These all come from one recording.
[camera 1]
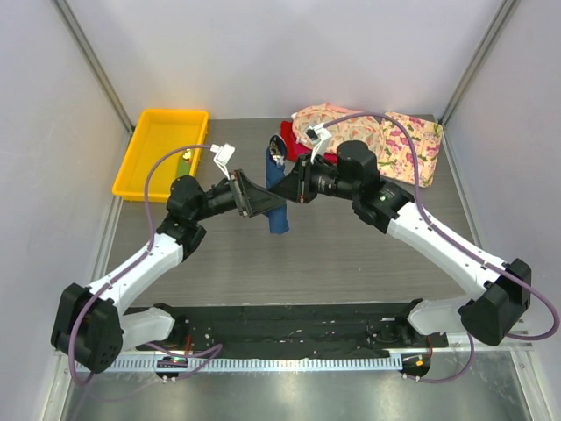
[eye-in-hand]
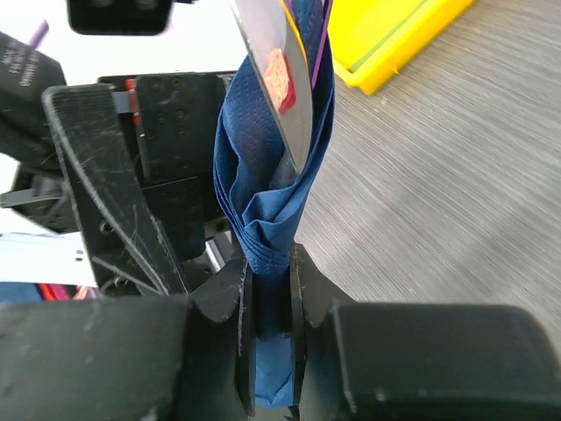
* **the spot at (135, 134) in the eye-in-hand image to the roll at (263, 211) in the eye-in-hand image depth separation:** 61mm
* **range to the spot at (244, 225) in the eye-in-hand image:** 103mm
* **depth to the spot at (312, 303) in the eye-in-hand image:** 81mm
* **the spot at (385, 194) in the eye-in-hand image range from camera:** 455mm
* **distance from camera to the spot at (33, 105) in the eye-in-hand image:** 184mm
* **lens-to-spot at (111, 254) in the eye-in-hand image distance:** 161mm
